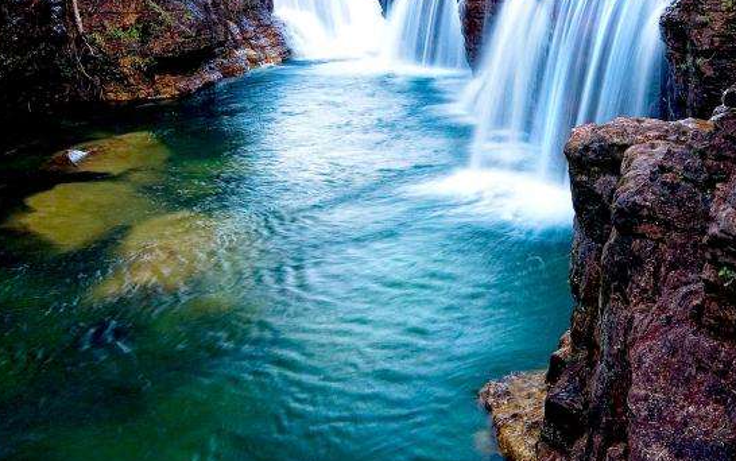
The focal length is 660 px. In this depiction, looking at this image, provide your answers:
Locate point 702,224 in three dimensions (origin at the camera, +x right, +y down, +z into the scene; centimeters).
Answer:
(210, -4, 403)

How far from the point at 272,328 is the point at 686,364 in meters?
6.15

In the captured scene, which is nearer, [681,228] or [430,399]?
[681,228]

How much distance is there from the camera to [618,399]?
3976 millimetres

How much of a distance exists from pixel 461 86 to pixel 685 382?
62.6 ft

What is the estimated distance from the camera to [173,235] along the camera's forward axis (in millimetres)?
11203

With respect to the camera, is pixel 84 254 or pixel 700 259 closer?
pixel 700 259

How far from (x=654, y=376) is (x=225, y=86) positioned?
66.9 ft

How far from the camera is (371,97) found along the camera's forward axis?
2100 centimetres

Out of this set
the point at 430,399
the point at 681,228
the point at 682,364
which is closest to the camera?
the point at 682,364

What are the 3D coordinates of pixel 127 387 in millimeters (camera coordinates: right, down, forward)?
(-2684, 1757, 7731)

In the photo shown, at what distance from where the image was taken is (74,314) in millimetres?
9120

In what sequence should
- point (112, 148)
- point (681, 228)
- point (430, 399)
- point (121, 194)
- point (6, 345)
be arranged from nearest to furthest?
point (681, 228)
point (430, 399)
point (6, 345)
point (121, 194)
point (112, 148)

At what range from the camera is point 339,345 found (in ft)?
27.4

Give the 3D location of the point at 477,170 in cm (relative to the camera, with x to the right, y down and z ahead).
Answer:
(236, -129, 1403)

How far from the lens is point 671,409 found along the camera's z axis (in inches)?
131

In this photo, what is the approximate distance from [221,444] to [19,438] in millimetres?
2074

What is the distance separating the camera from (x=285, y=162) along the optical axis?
1531 centimetres

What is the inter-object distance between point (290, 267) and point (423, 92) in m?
12.6

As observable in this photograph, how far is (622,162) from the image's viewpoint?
498cm

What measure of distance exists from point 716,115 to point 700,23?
4.83m

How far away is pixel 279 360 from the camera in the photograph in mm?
8137

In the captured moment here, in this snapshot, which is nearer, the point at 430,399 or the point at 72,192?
the point at 430,399
